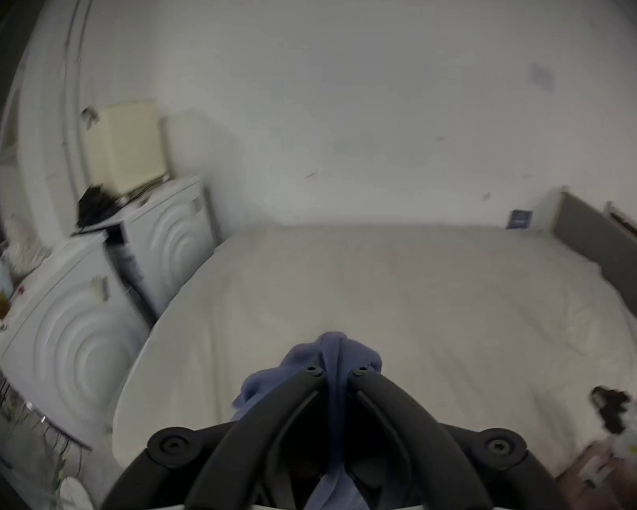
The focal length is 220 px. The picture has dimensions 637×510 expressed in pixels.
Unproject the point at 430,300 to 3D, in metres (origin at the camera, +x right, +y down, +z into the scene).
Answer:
(0.357, 0.147, 0.651)

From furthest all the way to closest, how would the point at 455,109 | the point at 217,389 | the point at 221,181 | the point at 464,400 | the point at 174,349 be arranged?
the point at 221,181 → the point at 455,109 → the point at 174,349 → the point at 217,389 → the point at 464,400

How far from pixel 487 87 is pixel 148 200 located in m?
1.694

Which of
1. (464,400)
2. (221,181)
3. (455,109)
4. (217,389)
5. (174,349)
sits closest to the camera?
(464,400)

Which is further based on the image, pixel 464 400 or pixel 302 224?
pixel 302 224

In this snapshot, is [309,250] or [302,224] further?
[302,224]

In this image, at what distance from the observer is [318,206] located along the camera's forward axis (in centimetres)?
120.2

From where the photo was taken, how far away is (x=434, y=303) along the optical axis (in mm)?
636

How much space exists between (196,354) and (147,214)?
0.569 meters

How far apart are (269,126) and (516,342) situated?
135.5 cm

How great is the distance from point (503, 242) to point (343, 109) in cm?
106.0

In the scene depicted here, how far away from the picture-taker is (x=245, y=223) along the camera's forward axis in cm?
132.2

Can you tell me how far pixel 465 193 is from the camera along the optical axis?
1029 mm

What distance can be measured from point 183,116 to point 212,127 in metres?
0.237

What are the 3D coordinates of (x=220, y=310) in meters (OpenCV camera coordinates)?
(-0.331, 0.183, 0.696)

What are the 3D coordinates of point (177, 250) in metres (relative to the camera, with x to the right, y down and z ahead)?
(-0.642, -0.019, 0.899)

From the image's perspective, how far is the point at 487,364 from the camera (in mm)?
426

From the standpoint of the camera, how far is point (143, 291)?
0.745 metres

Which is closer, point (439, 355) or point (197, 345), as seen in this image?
point (439, 355)

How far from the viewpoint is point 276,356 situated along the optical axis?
0.539 metres

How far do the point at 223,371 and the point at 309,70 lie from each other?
4.068ft

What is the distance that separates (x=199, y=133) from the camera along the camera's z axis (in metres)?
1.060

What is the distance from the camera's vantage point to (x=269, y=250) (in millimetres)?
1008
